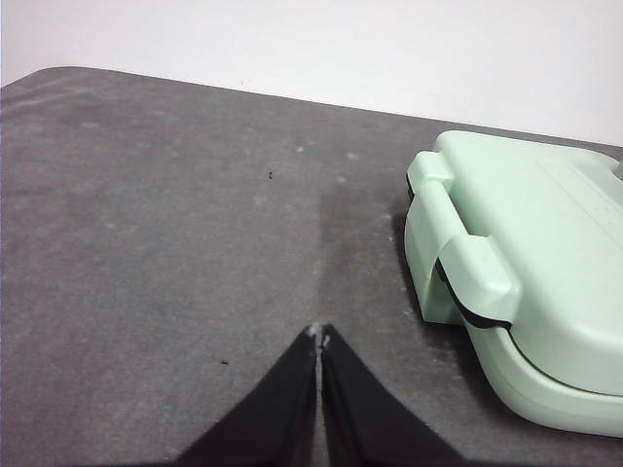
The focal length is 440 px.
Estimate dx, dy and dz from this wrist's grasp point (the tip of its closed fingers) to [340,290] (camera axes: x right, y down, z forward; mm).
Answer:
(15, 12, 200)

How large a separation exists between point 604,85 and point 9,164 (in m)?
0.79

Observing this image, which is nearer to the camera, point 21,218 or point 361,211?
point 21,218

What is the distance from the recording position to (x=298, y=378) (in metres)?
0.09

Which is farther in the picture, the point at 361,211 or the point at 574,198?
the point at 361,211

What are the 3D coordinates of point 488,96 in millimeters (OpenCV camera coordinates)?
(265, -215, 696)

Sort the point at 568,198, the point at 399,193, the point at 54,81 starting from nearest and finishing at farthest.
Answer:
the point at 568,198 < the point at 399,193 < the point at 54,81

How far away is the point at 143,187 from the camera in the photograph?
15.90 inches

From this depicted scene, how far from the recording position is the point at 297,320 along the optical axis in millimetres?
292

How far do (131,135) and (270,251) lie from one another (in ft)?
0.82

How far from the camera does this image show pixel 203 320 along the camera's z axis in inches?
11.03

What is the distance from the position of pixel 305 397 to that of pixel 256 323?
19.8cm

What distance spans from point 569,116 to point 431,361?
61.1cm

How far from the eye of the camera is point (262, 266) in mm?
334

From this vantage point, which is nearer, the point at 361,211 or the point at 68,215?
the point at 68,215

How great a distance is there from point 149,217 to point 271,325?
0.502 feet

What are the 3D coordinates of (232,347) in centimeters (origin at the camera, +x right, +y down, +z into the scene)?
(-5.2, 6.8, 26.6)

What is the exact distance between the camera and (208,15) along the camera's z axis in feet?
2.05

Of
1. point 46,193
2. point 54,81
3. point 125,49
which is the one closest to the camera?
point 46,193

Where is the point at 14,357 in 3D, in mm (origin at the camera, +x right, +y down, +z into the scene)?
(-164, 67, 238)

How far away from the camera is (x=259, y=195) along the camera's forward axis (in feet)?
1.39

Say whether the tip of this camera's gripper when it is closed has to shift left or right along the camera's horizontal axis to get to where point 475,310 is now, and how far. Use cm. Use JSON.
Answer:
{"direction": "right", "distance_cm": 7.9}

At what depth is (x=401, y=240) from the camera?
1.285ft

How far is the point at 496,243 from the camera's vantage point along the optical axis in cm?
24.9

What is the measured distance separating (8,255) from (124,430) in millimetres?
168

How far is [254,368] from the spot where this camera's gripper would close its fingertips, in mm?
146

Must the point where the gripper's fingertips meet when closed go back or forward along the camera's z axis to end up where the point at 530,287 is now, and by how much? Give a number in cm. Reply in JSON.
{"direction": "forward", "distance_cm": 9.1}
